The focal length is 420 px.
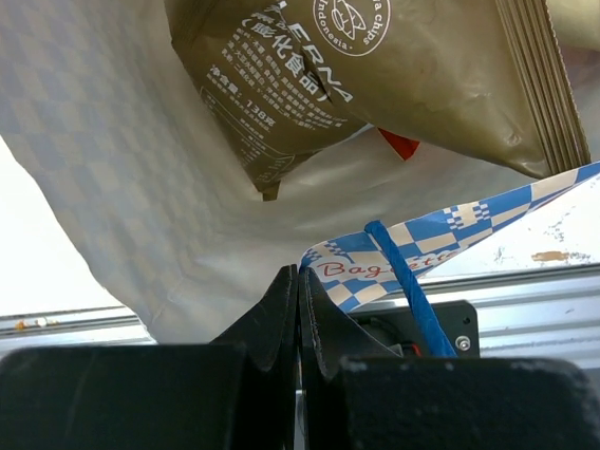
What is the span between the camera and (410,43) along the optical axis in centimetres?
13.3

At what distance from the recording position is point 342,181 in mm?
353

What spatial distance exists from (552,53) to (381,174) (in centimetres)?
22.2

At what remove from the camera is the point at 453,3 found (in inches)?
5.13

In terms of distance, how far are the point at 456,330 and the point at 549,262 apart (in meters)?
0.103

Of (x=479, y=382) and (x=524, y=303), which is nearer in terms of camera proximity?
(x=479, y=382)

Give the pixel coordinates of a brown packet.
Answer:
[378,60]

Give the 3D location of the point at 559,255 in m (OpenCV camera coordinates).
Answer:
(0.233, 0.027, 0.368)

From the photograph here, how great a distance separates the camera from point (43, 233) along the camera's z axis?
1.306ft

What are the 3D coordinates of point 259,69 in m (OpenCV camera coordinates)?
(-0.019, -0.072, 0.191)

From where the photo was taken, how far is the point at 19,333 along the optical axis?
0.425 meters

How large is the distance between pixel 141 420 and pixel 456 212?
13.0 centimetres

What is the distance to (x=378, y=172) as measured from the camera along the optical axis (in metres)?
0.350

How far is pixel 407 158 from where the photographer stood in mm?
338

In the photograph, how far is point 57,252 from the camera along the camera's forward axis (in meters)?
0.402

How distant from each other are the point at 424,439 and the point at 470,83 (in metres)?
0.134

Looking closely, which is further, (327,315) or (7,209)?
(7,209)

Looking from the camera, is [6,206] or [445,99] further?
[6,206]
